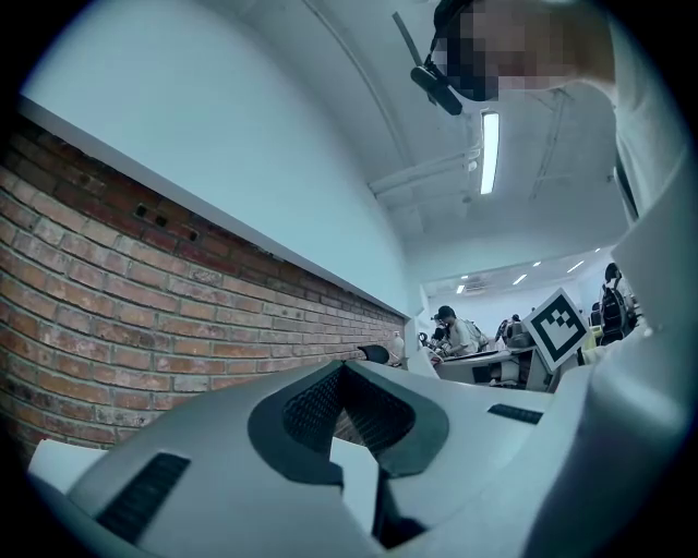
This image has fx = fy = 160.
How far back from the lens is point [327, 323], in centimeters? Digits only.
101.8
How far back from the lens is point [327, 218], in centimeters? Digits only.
95.5
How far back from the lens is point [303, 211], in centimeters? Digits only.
76.9
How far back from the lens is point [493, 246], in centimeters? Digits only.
252.9
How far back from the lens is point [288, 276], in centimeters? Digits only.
80.2
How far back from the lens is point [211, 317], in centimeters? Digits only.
45.8
